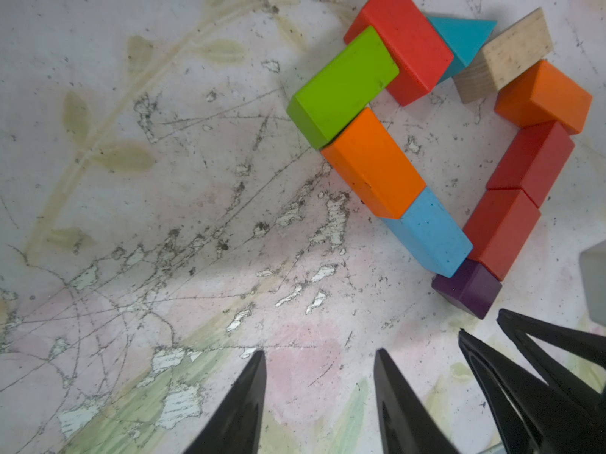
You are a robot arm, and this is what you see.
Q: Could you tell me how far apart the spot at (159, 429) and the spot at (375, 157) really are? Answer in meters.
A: roughly 0.203 meters
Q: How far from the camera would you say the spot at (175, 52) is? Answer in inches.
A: Maybe 5.7 inches.
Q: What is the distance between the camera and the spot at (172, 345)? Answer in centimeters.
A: 16.3 centimeters from the camera.
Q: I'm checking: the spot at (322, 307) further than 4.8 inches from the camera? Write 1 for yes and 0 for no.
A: 1
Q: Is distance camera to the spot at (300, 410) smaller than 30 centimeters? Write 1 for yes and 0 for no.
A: 1
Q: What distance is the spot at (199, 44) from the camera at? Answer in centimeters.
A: 14.8 centimeters.
